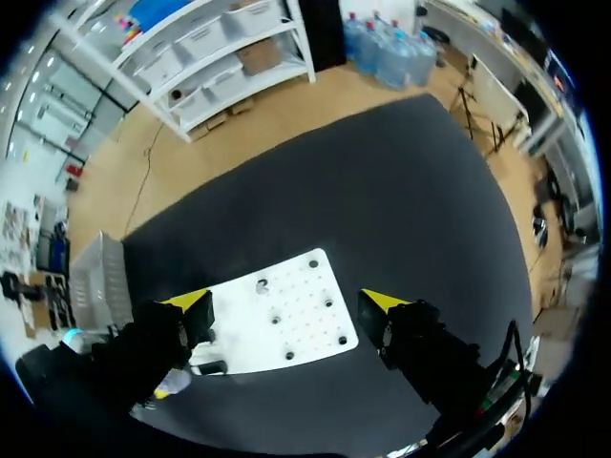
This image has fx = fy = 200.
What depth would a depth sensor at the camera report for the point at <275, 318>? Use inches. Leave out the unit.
10.6
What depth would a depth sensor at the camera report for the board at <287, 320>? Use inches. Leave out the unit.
10.4
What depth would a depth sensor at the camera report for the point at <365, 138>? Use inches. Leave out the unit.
12.5
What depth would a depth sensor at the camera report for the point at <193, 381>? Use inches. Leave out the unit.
10.4
